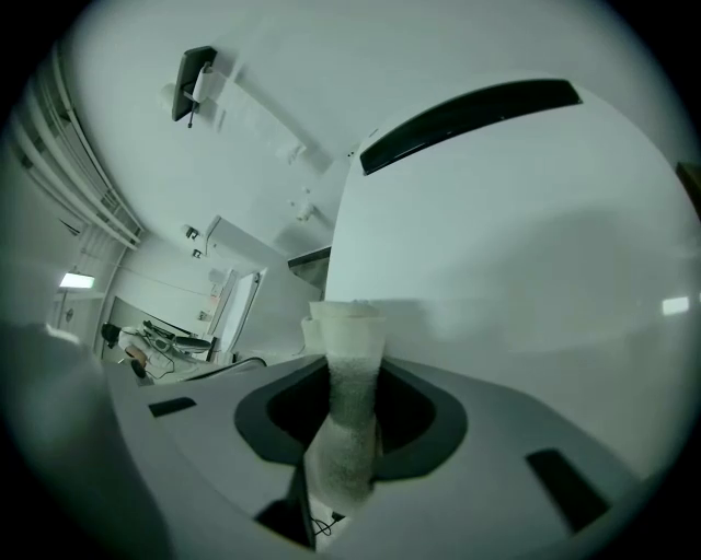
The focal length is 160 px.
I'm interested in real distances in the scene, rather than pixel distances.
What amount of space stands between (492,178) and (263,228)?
121.7cm

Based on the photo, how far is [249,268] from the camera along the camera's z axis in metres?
0.79

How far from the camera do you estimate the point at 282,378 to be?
6.8 centimetres

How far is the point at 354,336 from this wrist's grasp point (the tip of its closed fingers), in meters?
0.03

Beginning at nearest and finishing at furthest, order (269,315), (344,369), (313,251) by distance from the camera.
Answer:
(344,369), (269,315), (313,251)

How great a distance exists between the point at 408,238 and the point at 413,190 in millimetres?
55

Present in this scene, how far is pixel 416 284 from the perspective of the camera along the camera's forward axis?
12.5 cm

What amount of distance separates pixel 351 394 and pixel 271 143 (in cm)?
64.4

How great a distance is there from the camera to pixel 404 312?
0.410 feet

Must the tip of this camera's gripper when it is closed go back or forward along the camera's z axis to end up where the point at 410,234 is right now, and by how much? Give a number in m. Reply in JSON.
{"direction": "forward", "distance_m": 0.034}

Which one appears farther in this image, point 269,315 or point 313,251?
point 313,251

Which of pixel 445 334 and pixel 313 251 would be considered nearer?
pixel 445 334

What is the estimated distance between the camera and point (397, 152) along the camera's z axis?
17.3 cm

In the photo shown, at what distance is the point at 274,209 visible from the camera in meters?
0.83

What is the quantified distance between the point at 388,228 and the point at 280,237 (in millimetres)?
1117

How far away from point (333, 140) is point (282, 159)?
179 mm

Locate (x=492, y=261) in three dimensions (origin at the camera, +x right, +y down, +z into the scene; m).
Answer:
(0.092, -0.010, 0.090)

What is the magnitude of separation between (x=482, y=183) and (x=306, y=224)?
899 mm

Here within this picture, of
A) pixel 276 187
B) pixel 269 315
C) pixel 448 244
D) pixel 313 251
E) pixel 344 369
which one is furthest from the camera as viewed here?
pixel 313 251

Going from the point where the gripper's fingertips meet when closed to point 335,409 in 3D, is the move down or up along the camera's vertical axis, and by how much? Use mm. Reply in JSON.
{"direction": "down", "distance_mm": 33}

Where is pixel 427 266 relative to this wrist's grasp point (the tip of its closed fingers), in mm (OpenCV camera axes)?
(65, -61, 16)

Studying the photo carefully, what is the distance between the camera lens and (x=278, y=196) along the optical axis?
726mm

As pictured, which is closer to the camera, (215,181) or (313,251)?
(215,181)

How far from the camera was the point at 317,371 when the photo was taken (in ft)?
0.27

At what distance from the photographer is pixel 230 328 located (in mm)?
738

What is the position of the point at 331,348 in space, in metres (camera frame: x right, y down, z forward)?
(-0.012, 0.041, 0.089)

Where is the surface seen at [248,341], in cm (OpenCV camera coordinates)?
(-50.6, 31.6, 69.7)
